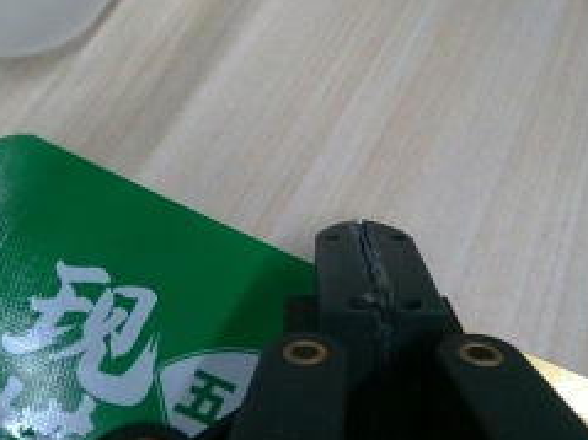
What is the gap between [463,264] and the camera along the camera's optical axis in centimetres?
11.8

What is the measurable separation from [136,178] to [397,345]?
7.1cm

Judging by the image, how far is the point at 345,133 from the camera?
5.04 inches

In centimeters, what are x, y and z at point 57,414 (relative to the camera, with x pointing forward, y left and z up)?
(9.9, 4.4, -3.6)

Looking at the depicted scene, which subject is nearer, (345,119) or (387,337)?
(387,337)

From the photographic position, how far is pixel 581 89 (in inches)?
5.54

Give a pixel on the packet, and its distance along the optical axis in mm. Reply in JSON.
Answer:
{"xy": [38, 345], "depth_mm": 103}

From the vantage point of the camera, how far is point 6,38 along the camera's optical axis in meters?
0.13

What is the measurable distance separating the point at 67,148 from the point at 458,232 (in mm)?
89

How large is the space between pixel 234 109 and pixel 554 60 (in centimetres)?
8.8

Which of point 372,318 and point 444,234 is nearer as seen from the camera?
point 372,318

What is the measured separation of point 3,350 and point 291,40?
0.313ft

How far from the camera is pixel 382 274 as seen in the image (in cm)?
8.4

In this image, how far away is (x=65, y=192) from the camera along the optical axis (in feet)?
0.38

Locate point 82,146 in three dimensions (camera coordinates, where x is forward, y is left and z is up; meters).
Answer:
(0.120, 0.047, 0.016)

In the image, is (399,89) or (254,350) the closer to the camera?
(254,350)

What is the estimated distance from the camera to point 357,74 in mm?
135

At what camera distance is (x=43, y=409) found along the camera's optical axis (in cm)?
9.9
